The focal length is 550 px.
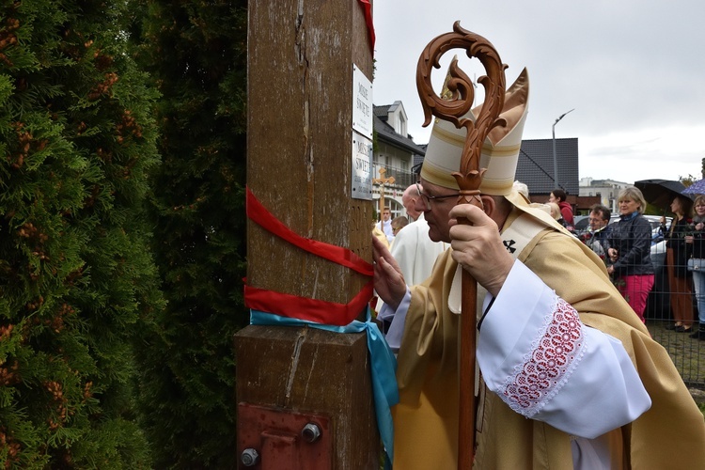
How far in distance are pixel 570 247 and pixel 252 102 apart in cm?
115

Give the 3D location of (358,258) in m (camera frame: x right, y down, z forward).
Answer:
(0.02, 0.07, 1.69)

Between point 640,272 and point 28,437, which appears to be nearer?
point 28,437

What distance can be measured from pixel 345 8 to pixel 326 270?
74cm

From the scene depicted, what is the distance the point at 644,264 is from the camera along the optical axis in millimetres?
6973

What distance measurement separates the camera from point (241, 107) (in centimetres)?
290

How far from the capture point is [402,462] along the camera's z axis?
2.17m

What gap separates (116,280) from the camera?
5.79 feet

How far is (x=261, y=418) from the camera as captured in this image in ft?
5.43

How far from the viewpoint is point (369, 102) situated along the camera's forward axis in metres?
1.80

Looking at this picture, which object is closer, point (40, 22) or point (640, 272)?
point (40, 22)

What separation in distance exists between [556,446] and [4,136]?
1755mm

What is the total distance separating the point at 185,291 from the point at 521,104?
1.93 m

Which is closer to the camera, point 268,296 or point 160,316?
point 268,296

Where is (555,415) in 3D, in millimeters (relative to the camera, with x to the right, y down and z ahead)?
(583, 520, 1594)

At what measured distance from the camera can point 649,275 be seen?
704cm

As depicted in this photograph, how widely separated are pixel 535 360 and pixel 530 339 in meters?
0.06

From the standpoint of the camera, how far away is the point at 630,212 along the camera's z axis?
7266mm

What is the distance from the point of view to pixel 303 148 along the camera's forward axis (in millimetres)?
1606

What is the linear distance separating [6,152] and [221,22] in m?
1.82

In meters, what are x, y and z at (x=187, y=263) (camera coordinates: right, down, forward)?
(-0.91, 0.16, 3.04)

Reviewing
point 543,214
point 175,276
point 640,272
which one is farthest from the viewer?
point 640,272

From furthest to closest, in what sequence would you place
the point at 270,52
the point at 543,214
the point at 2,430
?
the point at 543,214
the point at 270,52
the point at 2,430
